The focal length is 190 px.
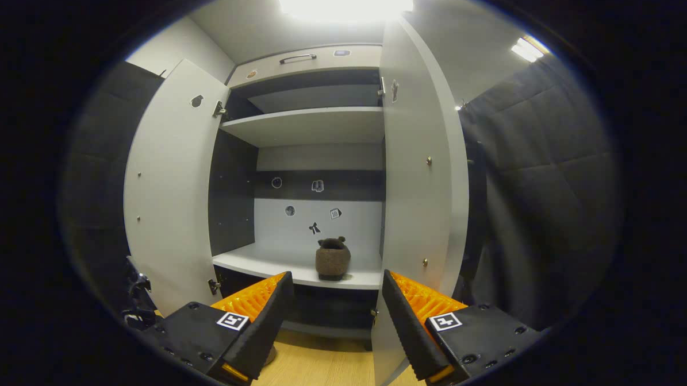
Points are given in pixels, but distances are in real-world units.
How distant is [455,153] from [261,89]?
0.624 meters

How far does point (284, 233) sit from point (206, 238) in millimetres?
323

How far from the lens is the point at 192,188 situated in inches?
13.68

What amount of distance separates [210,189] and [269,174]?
0.926ft

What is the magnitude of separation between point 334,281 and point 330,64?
0.644 meters

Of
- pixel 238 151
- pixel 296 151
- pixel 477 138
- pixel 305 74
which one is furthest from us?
pixel 477 138

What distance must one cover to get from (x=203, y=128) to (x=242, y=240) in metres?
0.456

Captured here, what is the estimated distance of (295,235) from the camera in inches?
26.26

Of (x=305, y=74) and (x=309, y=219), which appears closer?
(x=305, y=74)

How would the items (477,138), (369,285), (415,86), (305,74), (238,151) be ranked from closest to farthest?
(415,86) → (369,285) → (305,74) → (238,151) → (477,138)

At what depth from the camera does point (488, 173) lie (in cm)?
80.9

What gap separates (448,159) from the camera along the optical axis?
116 mm

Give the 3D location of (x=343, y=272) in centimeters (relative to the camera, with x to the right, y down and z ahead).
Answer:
(0.1, 20.9, 39.0)

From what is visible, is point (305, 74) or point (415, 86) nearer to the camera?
point (415, 86)

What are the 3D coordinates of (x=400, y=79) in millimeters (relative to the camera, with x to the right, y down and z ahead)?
(84, -190, 213)

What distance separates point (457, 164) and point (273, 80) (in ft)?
1.870

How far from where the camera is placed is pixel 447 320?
0.059 meters

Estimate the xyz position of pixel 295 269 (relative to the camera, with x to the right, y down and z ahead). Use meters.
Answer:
(-0.125, 0.230, 0.436)

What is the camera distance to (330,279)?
38.6 cm

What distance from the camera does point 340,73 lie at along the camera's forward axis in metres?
0.423

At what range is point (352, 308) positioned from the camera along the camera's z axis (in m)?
0.478

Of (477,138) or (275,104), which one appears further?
(477,138)

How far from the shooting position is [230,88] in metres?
0.428
